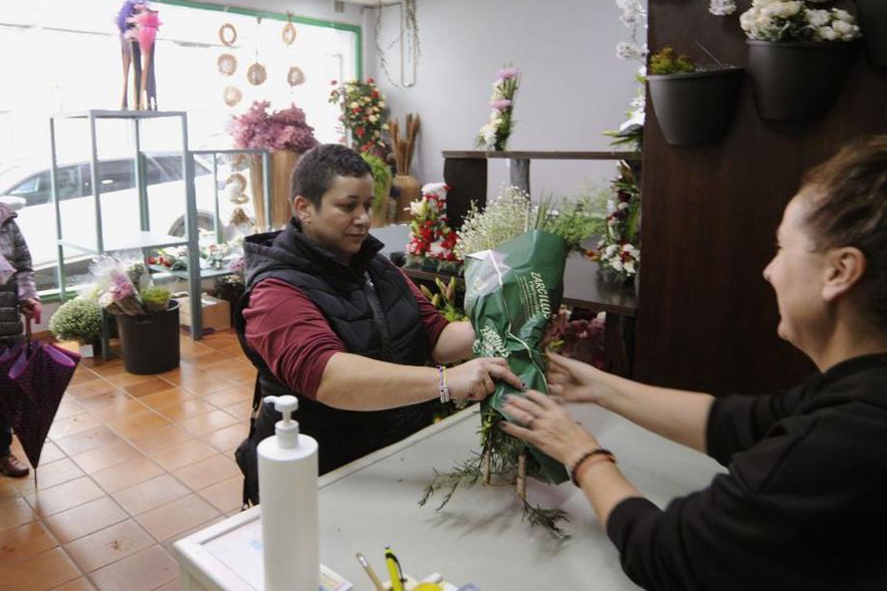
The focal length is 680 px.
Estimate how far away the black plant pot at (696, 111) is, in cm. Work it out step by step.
Edge pixels: (647, 78), (745, 78)
Actual size ≈ 27.7 cm
Size in the image = 745 - 647 = 98 px
Depth = focal length · actual size / size in the image = 680 · 27.7 / 98 = 192.2 cm
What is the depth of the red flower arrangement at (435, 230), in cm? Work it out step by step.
Edge pixels: (438, 182), (437, 267)
Actual size ≈ 37.0 cm
Size in the image = √((438 - 437)² + (267 - 182)²) = 85 px
Depth = focal length · actual size / size in the image = 680 · 37.0 / 85 = 296.0 cm
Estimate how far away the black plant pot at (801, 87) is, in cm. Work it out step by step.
Edge pixels: (747, 62), (854, 62)
Actual size ≈ 27.4 cm
Size in the image = 854 - 747 = 107 px
Depth = focal length · actual size / size in the image = 680 · 27.4 / 107 = 174.1 cm
